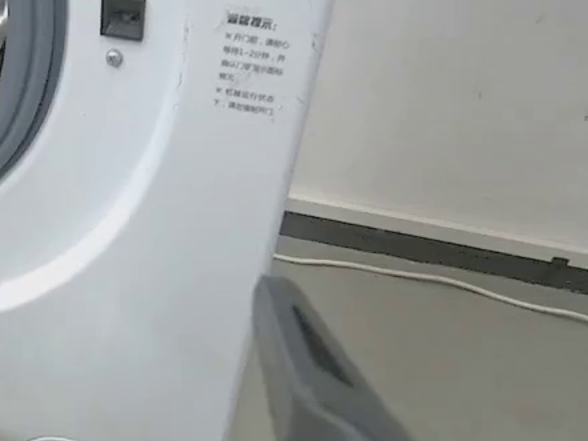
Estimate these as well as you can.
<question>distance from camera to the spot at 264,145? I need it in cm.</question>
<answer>Approximately 33.6 cm</answer>
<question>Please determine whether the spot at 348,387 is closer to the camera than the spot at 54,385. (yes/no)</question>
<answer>Yes</answer>
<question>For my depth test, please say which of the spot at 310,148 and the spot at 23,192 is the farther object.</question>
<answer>The spot at 310,148</answer>
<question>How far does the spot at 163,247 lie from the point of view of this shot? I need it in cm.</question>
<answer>Approximately 37.4 cm</answer>
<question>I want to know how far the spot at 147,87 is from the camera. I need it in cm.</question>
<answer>Approximately 34.0 cm</answer>
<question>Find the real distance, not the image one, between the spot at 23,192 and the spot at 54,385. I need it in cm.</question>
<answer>Approximately 15.6 cm</answer>
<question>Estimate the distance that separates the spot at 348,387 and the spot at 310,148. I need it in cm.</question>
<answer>Approximately 86.1 cm</answer>
